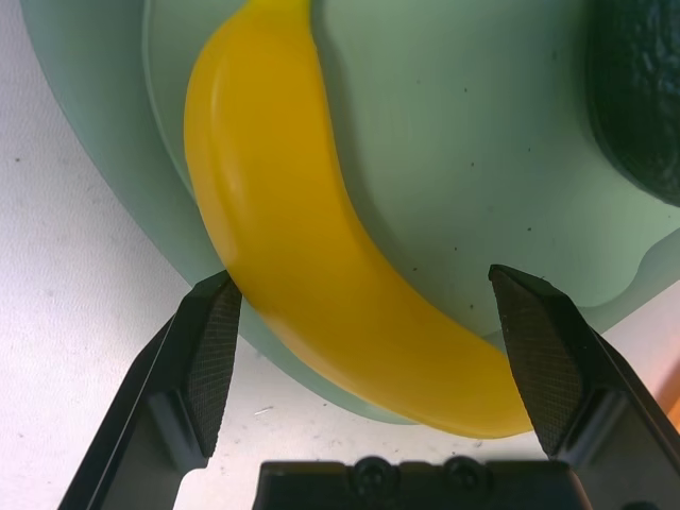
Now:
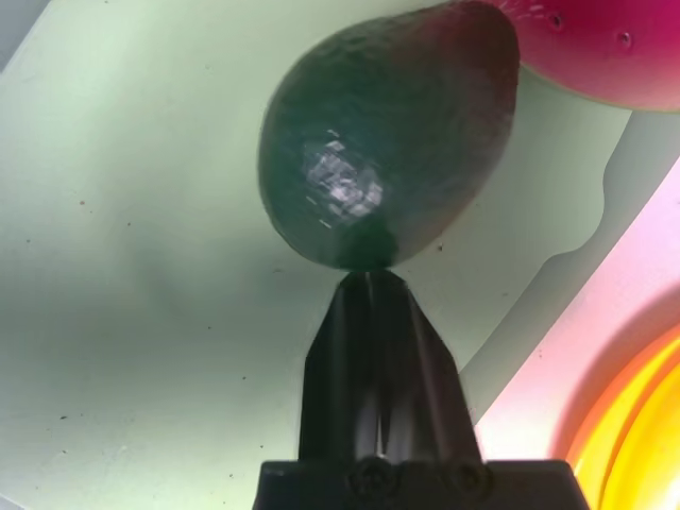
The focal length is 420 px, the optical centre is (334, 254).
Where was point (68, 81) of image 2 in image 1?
out of view
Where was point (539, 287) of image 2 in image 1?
out of view
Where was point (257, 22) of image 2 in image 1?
out of view
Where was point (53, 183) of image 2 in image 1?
out of view
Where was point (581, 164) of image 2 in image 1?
out of view
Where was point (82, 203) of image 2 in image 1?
out of view
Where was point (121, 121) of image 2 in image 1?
out of view
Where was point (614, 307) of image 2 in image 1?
out of view
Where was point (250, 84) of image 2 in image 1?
out of view
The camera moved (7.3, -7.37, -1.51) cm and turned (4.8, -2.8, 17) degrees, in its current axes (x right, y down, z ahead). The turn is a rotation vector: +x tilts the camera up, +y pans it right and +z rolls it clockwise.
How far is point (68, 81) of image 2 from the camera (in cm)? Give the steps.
Same point in image 1: out of view, so can't triangulate
Depth ≈ 12.6 cm
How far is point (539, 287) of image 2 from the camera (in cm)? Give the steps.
Same point in image 1: out of view, so can't triangulate
Depth ≈ 16.1 cm
